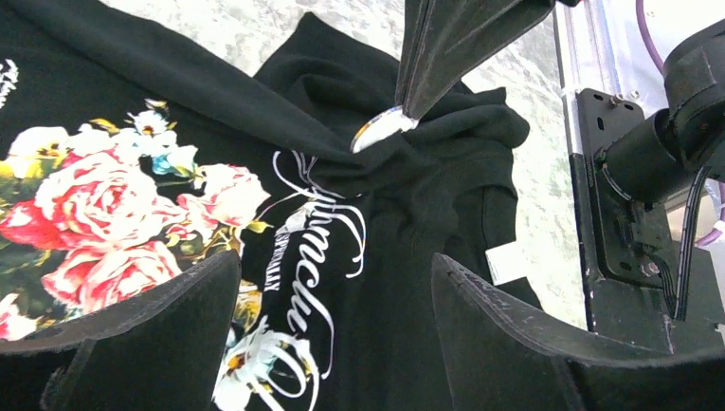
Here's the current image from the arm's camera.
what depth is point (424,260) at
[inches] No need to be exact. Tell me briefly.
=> In this image, the depth of point (424,260) is roughly 11 in.
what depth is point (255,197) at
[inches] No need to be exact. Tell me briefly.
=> In this image, the depth of point (255,197) is roughly 11 in.
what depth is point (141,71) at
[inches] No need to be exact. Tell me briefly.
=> In this image, the depth of point (141,71) is roughly 12 in.
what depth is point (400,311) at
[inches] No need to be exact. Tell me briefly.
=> In this image, the depth of point (400,311) is roughly 11 in.
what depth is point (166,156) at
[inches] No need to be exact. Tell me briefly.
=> In this image, the depth of point (166,156) is roughly 11 in.
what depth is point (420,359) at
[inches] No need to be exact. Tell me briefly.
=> In this image, the depth of point (420,359) is roughly 10 in.
